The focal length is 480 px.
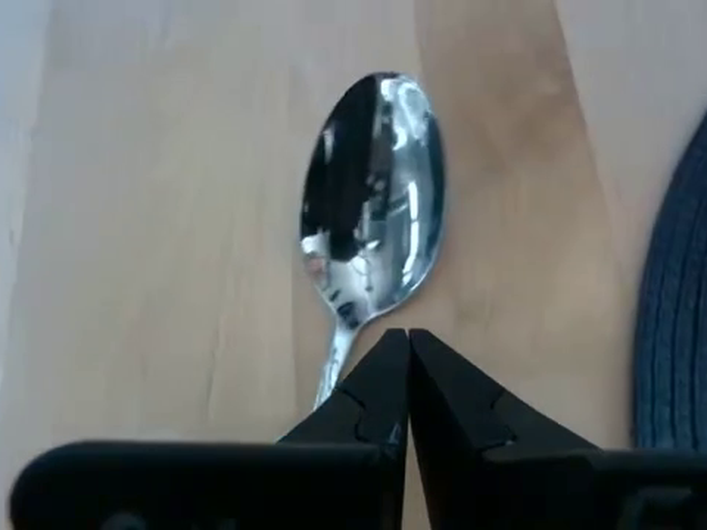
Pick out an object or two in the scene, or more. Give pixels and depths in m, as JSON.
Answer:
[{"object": "spoon", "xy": [373, 192], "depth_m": 0.133}]

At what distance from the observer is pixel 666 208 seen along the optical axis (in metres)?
0.13

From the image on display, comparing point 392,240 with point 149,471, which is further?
point 392,240

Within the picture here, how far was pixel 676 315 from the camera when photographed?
0.403 ft

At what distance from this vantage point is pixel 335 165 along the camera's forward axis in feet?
0.45

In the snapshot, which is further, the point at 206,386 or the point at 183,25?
the point at 183,25

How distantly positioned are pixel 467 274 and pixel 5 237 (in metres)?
0.15

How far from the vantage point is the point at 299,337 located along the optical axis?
0.455ft

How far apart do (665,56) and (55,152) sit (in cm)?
20.6

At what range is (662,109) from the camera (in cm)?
14.2

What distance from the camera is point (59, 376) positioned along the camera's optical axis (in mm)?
144

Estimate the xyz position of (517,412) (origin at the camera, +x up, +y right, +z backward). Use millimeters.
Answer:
(-21, 23, -66)

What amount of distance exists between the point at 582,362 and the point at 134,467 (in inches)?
4.67

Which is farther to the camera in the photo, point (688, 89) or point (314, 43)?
point (314, 43)

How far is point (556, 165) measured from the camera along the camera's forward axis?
0.465 feet

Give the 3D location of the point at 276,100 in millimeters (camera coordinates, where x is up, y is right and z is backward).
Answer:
(56, -26, -164)

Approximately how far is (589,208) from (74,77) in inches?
7.30

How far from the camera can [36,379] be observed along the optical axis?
14.5 cm
